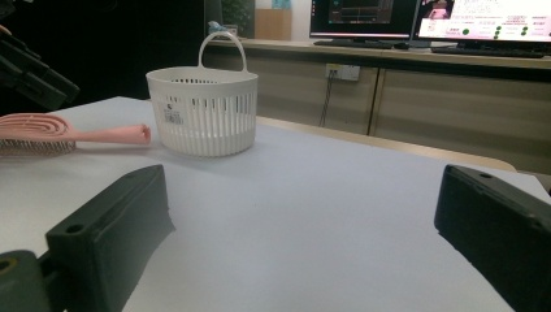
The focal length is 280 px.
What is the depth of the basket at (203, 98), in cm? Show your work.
Physical size ≈ 13.8 cm
Edge pixels: (154, 108), (256, 86)
Size in the image = √((256 − 154)² + (108 − 86)²) = 104 px
Depth = focal length × physical size / size in the image = 280 × 13.8 / 104 = 37.2 cm
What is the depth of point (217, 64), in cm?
178.8
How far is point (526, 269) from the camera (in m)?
0.063
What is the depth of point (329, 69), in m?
1.482
